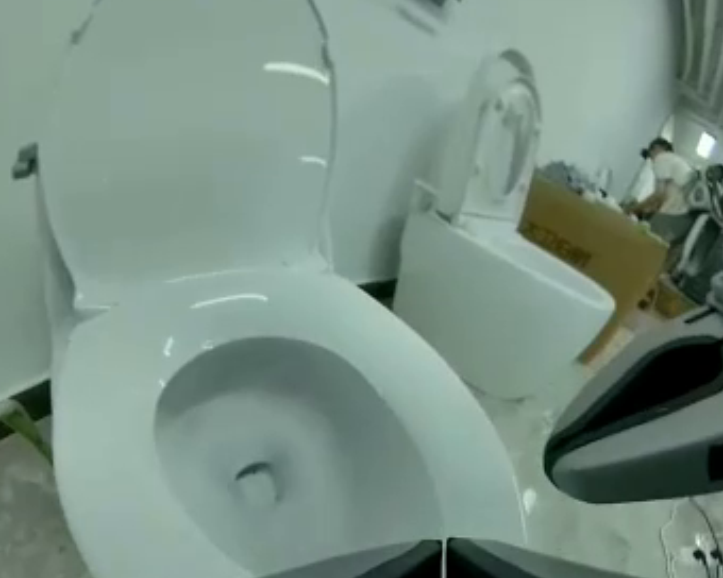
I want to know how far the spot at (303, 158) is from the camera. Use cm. about 45.7 centimeters
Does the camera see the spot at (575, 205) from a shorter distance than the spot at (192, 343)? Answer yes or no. no
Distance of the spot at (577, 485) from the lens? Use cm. about 7.7 centimeters
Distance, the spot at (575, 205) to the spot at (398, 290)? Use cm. about 85.3 centimeters
